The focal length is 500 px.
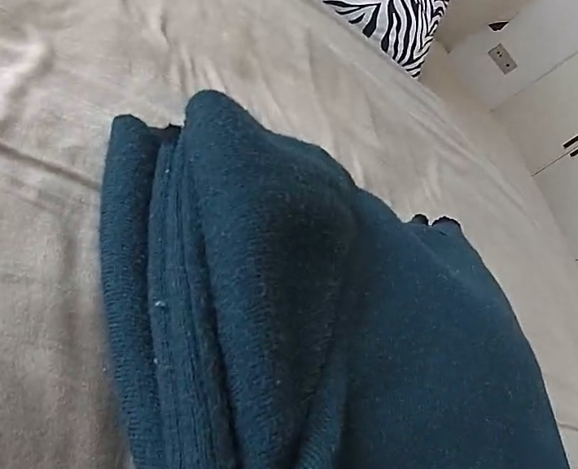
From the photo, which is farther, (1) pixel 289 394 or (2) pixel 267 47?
(2) pixel 267 47

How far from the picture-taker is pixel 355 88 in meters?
0.459

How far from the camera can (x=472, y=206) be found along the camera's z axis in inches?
20.86

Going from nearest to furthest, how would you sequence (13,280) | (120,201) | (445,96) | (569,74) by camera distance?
(13,280), (120,201), (445,96), (569,74)

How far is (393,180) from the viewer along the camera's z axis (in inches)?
14.94

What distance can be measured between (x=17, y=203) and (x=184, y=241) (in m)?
0.051

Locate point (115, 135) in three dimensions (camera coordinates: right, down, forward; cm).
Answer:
(-5.7, -3.6, 16.3)

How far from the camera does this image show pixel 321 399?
0.126m

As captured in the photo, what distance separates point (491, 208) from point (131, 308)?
0.559 m

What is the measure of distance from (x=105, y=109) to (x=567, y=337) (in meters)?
0.613

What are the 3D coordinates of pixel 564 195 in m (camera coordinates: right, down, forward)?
(1.203, -0.249, 1.964)

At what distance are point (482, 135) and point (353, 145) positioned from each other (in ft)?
2.269

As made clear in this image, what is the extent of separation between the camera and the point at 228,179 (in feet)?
0.460

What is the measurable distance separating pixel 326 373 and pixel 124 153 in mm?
94

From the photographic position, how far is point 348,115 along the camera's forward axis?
15.44 inches

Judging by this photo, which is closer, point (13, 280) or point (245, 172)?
point (13, 280)

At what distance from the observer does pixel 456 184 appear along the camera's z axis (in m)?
0.529

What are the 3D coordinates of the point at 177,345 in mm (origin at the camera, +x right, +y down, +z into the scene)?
(-26, 26, 113)

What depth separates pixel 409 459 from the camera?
0.146 meters

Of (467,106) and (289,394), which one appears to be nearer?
(289,394)

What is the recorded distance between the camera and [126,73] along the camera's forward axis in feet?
0.703

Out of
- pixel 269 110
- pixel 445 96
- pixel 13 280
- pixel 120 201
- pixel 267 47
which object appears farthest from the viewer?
pixel 445 96

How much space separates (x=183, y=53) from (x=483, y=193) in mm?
455
